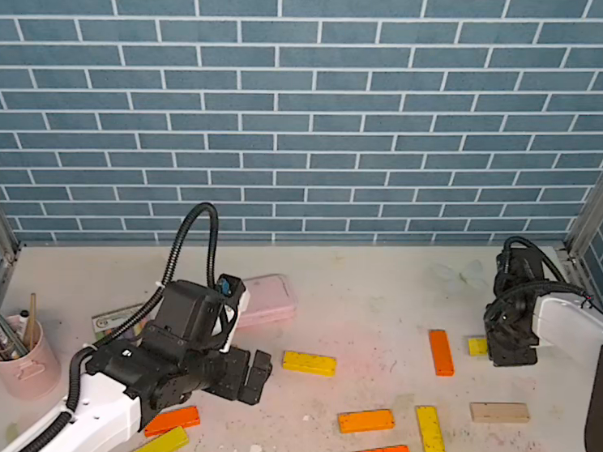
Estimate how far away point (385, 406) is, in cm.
100.1
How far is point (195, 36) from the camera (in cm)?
93.4
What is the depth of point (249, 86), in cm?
99.9
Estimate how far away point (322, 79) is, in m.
0.985
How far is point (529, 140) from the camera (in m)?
1.085
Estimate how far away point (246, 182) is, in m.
1.147
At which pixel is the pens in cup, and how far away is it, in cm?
(3, 340), 94.3 cm
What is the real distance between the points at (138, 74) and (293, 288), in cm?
47.5
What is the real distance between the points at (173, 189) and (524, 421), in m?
0.760
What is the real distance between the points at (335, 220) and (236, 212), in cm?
20.4
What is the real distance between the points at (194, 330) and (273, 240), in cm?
65.9
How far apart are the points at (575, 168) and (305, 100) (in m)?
0.538
